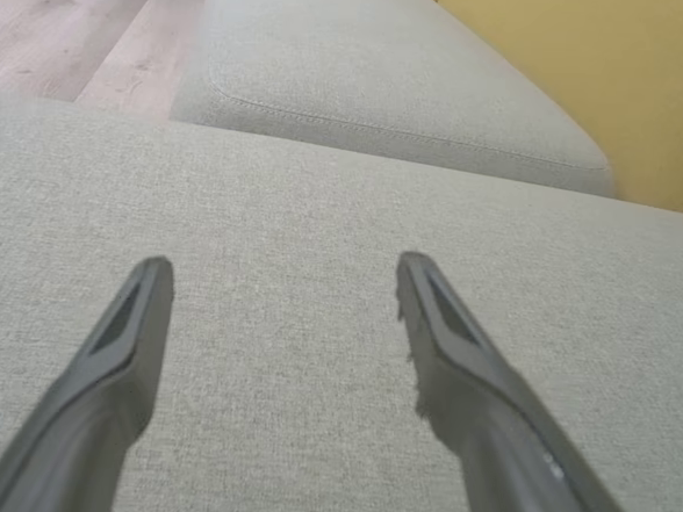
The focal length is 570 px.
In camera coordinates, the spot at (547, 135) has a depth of 28.8 in.
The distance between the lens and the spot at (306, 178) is 15.9 in.
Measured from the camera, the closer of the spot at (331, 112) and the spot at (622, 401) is the spot at (622, 401).
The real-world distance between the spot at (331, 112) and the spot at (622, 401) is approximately 17.3 in.
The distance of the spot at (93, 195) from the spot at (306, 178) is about 5.9 in.
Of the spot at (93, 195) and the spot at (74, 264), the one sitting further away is the spot at (93, 195).
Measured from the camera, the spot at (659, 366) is 12.6 in away.
